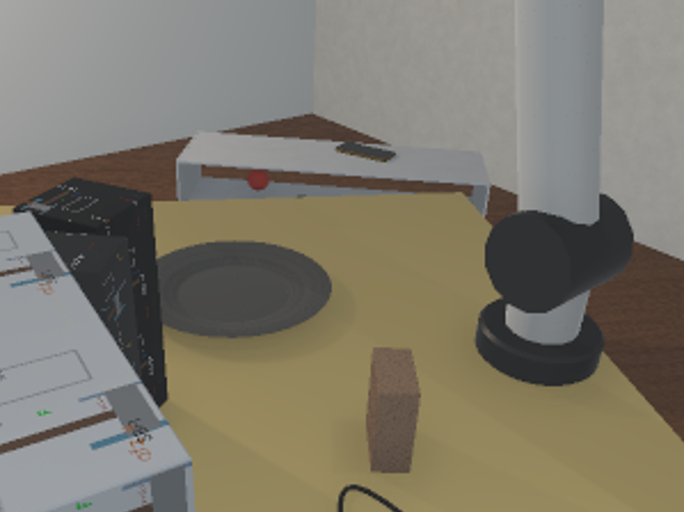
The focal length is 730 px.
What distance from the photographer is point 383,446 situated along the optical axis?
1.972ft

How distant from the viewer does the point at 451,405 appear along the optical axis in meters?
0.702

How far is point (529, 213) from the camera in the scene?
2.266 ft

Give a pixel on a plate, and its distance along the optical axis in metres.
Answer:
[239,289], 0.870 metres

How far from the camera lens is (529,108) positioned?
2.224ft

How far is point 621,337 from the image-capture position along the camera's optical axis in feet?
8.269

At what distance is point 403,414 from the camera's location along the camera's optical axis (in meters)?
0.586

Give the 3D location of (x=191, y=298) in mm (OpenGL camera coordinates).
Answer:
(-174, -50, -845)

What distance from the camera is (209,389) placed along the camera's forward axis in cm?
70.2

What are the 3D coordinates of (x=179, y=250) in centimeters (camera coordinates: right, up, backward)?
(-20.4, 0.6, -92.4)

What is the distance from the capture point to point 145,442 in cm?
22.7
